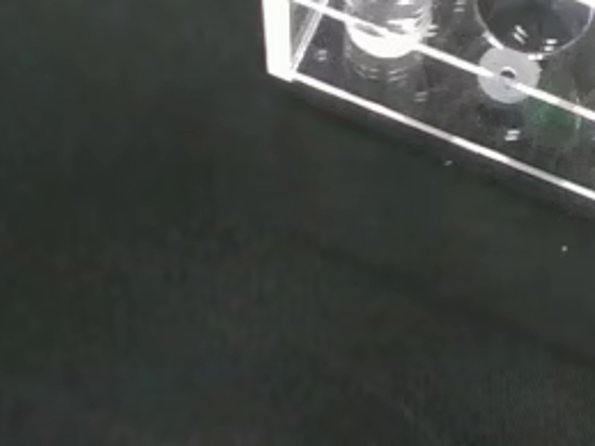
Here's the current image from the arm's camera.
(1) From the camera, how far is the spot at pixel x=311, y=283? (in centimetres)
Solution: 25.2 centimetres
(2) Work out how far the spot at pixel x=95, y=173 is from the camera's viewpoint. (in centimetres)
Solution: 25.8 centimetres
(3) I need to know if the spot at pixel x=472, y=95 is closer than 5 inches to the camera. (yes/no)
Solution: No
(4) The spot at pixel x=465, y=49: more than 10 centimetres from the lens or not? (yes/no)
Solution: Yes
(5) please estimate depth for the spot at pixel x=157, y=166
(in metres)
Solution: 0.258 metres
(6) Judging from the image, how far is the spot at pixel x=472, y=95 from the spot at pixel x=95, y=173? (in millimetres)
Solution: 71 millimetres
